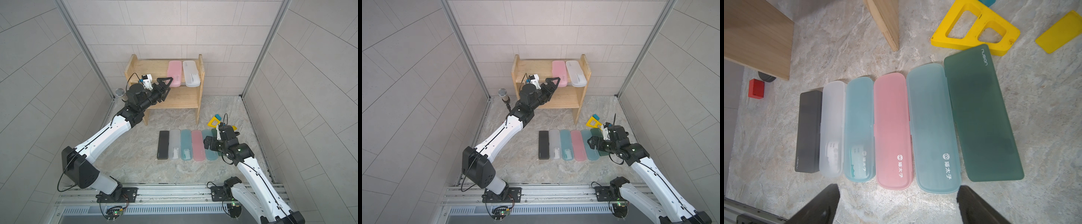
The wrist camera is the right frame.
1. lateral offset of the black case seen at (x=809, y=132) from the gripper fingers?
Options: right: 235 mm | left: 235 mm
left: 235 mm
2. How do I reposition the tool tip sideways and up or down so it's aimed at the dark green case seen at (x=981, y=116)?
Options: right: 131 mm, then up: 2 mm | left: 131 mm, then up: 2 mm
right: 131 mm, then up: 2 mm
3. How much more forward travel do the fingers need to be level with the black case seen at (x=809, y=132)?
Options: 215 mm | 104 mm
215 mm
